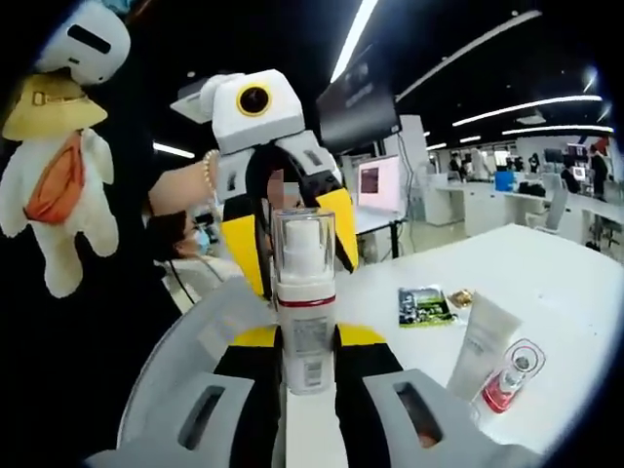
If a lamp at the camera lit two equally pale objects, which would get more light, the green sachet at column 421, row 304 or the pump bottle at column 306, row 297?

the pump bottle

If the image is cropped to the columns between its left edge and the green sachet at column 421, row 304's center, is the pump bottle at column 306, row 297's center inside the crop?

yes

If a detector's box slid from the green sachet at column 421, row 304 onto the pump bottle at column 306, row 297 by mistake, did it slide right or left?

left

Towing the pump bottle at column 306, row 297 and the green sachet at column 421, row 304 away from the lens together, is the pump bottle at column 306, row 297 the trailing one?

yes

